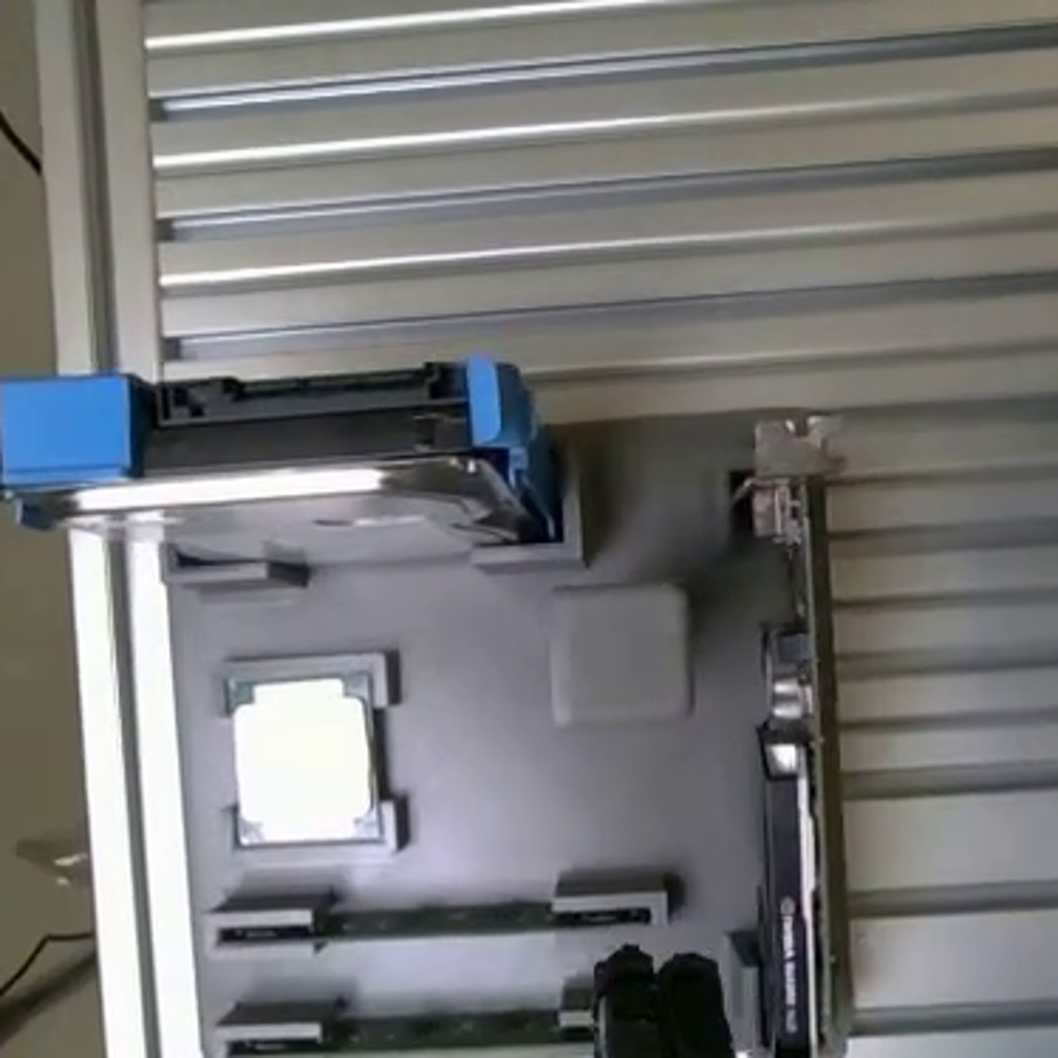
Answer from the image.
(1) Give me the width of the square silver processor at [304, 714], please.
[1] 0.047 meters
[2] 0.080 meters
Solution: 1
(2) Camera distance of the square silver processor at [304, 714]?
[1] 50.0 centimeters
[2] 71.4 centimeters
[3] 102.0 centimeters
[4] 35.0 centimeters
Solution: 4
